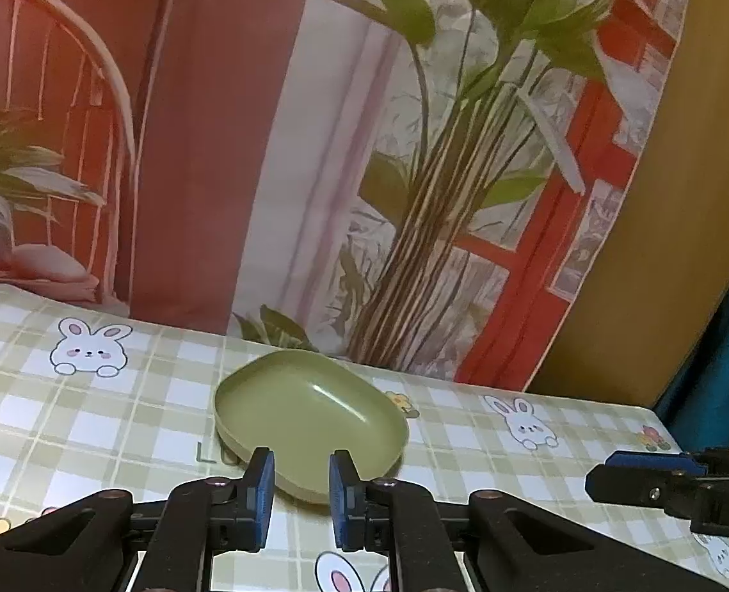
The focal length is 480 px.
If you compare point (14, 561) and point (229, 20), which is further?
point (229, 20)

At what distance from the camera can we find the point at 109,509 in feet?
0.251

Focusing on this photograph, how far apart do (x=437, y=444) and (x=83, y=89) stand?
455mm

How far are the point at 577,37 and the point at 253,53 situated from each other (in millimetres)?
311

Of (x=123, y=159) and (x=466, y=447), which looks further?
(x=466, y=447)

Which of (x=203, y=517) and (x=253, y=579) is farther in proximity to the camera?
(x=253, y=579)

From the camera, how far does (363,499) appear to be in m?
0.106

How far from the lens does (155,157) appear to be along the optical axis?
0.388 m

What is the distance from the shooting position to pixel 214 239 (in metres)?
0.456

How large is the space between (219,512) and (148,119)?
37.1 cm

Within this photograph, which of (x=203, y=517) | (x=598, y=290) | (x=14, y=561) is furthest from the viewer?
(x=598, y=290)

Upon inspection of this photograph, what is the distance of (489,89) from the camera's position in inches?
16.19

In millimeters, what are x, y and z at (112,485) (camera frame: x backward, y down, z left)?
(-277, 128, 170)

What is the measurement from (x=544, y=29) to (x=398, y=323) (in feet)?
1.188

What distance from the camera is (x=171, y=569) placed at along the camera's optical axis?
6.0cm

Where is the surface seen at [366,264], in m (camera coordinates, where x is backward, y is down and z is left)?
(-0.500, -0.033, -0.002)

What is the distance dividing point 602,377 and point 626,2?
1.758ft

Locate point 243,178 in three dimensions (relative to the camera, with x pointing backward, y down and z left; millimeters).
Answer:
(-422, -110, 108)

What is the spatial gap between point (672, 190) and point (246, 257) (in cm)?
56.1

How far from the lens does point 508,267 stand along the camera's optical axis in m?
0.527

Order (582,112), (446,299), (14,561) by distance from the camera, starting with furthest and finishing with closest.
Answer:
(446,299), (582,112), (14,561)

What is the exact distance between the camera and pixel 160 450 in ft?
1.052

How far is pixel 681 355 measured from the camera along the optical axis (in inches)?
26.00
